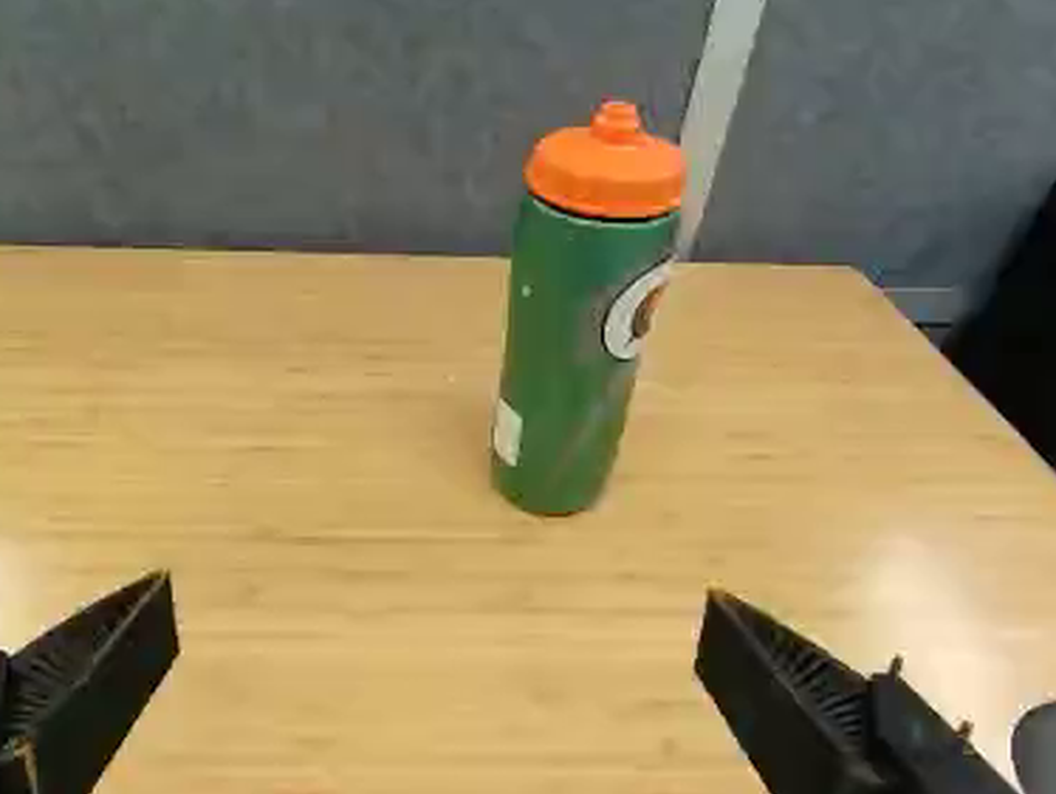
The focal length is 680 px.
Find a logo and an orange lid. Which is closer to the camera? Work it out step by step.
Logo: at (631, 309), depth ≈ 31.7 cm
Orange lid: at (614, 168), depth ≈ 28.5 cm
Compare the depths: 28.5 < 31.7
Closer: orange lid
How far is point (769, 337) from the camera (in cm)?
56.3
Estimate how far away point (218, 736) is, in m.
0.30
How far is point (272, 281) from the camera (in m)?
0.61
